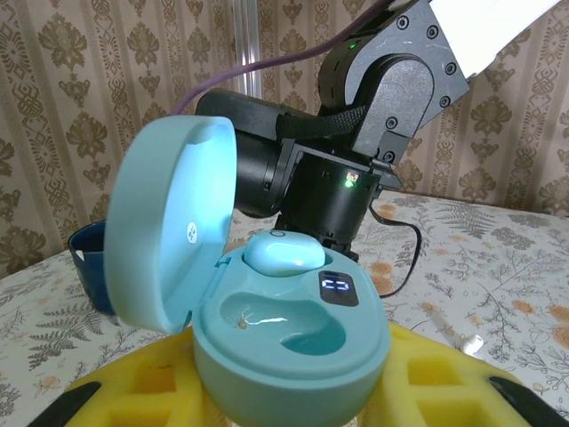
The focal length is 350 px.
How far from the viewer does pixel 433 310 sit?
38.6cm

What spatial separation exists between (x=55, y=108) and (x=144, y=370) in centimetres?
56.8

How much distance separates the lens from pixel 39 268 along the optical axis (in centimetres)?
48.7

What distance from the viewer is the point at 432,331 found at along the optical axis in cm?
35.7

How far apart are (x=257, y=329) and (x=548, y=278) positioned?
0.50 metres

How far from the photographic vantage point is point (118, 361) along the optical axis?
0.07m

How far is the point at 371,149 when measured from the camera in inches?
7.59

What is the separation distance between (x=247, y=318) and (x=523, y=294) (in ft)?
1.48

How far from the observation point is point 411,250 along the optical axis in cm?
50.8

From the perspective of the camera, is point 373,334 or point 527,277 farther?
point 527,277

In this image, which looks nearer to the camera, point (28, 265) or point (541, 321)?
point (541, 321)

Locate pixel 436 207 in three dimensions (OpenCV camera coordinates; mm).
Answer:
(283, -12, 654)

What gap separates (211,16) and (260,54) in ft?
0.48

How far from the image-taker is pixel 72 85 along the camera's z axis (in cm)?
51.8

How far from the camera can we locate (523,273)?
448 millimetres

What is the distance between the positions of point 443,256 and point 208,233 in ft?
1.54

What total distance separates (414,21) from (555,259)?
1.493 ft

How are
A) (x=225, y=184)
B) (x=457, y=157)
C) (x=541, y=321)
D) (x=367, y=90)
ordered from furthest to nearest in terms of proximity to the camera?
1. (x=457, y=157)
2. (x=541, y=321)
3. (x=367, y=90)
4. (x=225, y=184)

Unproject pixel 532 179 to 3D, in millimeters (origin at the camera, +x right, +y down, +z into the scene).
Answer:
(467, -66, 651)

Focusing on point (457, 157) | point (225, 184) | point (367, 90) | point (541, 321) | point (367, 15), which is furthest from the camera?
point (457, 157)

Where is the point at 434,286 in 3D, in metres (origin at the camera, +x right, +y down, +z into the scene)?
(0.182, 0.089, 0.428)

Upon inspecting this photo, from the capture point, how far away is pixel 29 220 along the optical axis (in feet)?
1.63

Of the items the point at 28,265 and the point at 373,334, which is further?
the point at 28,265
